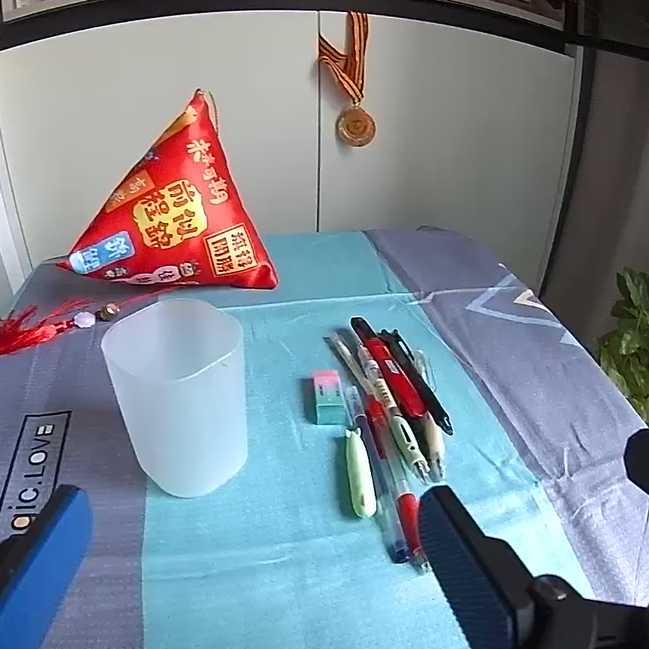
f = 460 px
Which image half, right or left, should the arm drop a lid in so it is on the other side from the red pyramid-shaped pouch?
right
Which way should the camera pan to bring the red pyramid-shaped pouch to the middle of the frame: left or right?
left
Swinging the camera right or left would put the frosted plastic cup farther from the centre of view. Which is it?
right
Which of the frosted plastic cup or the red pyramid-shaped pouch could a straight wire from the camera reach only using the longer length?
the red pyramid-shaped pouch
